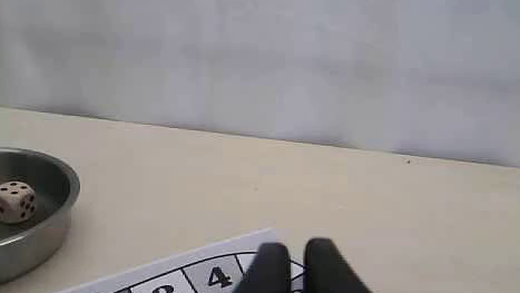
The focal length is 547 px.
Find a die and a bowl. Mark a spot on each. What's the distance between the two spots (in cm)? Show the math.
Die: at (13, 200), depth ≈ 48.8 cm
Bowl: at (52, 228), depth ≈ 44.4 cm
Gap in the image plane ≈ 5.4 cm
Depth gap = 48.8 − 44.4 = 4.4 cm
Distance = √(gap in the image plane² + depth gap²) = √(5.4² + 4.4²) = 7.0 cm
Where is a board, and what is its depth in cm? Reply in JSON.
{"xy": [87, 292], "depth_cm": 43.2}
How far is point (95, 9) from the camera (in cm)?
65.6
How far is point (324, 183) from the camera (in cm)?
63.6
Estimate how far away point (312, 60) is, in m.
0.669
